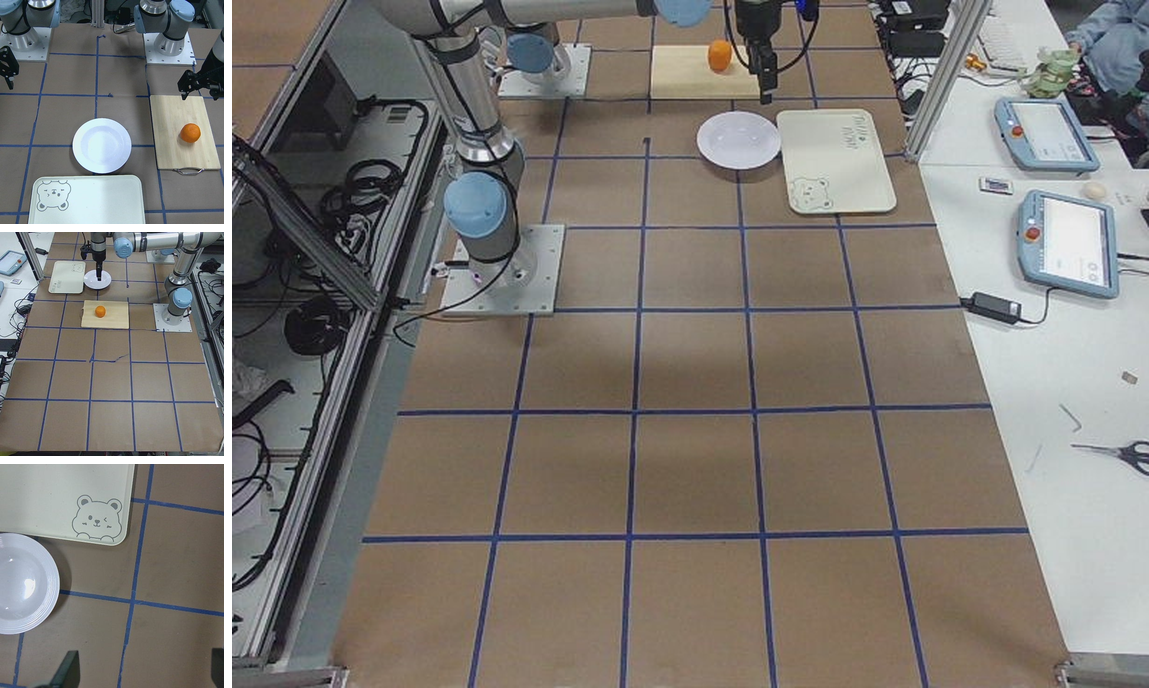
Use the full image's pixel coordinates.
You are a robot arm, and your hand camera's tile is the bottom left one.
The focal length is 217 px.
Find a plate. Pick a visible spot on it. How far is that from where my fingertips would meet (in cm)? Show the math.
Where the fingertips would meet: at (143, 654), depth ≈ 16.0 cm
Plate: at (12, 583), depth ≈ 50.3 cm
Ahead = object depth − fingertip depth = 50.3 − 16.0 = 34.3 cm
Right of the fingertips ≈ -27.9 cm
Down from the fingertips ≈ -4.0 cm
Distance = √(ahead² + right² + down²) = √(34.3² + (-27.9)² + (-4.0)²) = 44.4 cm
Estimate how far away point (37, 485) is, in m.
0.50
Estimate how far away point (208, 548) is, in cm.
51.5
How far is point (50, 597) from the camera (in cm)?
49.0
